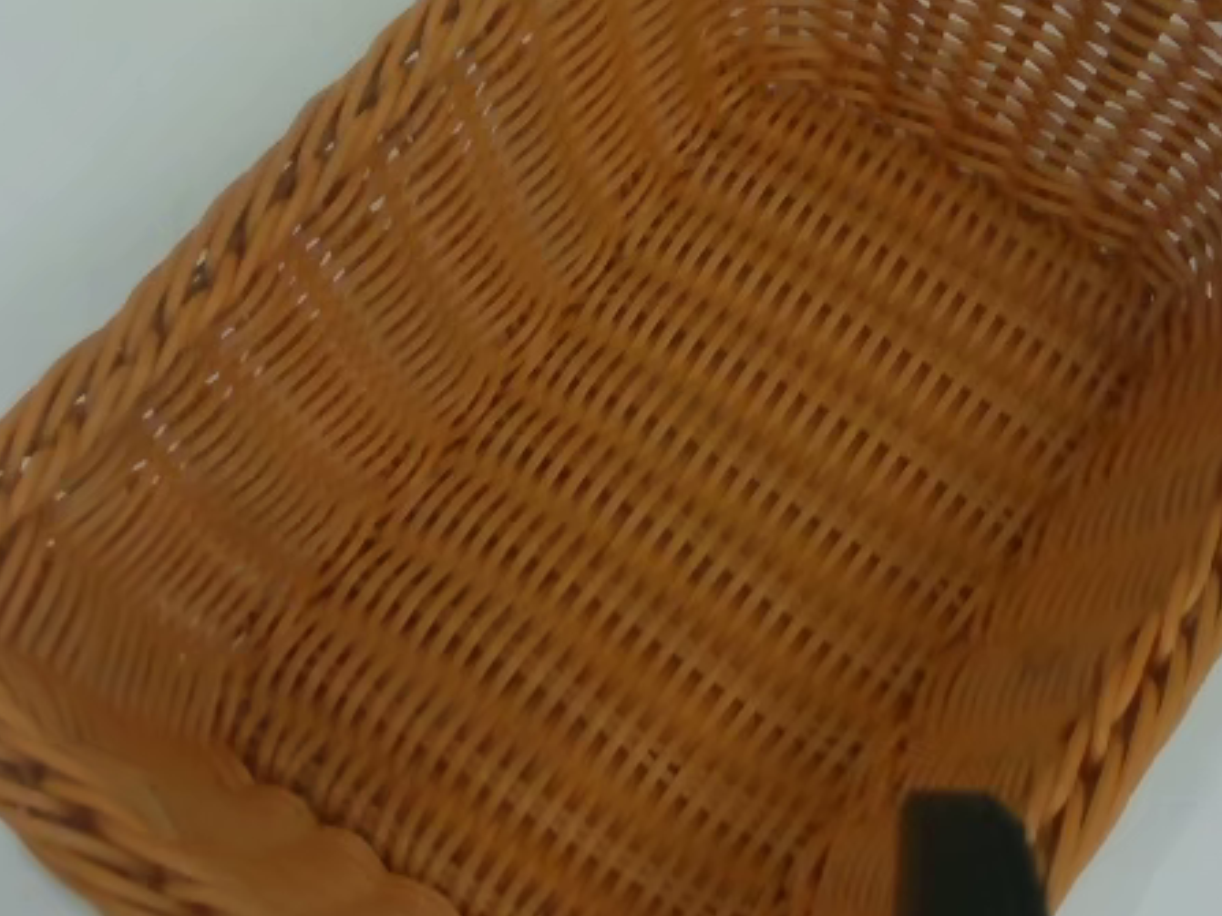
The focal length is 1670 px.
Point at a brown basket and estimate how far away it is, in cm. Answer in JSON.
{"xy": [698, 499], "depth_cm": 43.8}
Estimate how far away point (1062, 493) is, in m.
0.435
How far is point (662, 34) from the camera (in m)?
0.459
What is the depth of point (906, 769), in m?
0.397
